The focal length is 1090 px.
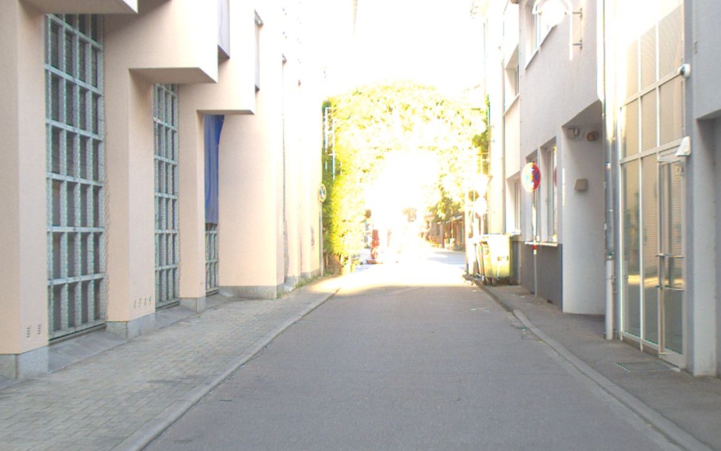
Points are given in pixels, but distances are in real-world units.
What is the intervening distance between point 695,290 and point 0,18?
757cm

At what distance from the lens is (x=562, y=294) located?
20441 millimetres

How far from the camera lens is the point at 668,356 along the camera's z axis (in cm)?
1273

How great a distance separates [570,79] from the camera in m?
19.5

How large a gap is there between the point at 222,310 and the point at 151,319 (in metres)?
4.73

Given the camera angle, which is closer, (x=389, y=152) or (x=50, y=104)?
(x=50, y=104)

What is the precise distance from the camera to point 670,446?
8204 mm

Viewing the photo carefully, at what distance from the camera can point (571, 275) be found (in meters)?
20.2

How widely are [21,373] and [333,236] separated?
96.3 ft

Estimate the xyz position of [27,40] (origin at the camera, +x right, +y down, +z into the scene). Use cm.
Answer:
(-337, -179, 1124)

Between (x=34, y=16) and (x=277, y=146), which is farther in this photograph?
(x=277, y=146)

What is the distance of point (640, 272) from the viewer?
13.7 meters

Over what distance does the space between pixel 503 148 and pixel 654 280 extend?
72.2ft

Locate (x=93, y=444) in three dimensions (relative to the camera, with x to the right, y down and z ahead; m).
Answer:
(-1.91, 1.50, 7.92)

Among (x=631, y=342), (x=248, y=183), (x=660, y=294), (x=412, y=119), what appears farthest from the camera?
(x=412, y=119)

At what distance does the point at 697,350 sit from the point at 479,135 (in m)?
29.3

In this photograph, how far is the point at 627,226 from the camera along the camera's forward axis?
15040 millimetres

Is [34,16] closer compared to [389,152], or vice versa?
[34,16]

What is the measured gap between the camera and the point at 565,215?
66.8ft

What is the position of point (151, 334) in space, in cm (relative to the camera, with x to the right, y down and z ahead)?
(-313, 156, 1649)

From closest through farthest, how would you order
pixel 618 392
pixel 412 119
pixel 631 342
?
pixel 618 392
pixel 631 342
pixel 412 119

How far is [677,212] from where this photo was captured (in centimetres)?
1250

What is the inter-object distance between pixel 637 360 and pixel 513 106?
19.0 metres
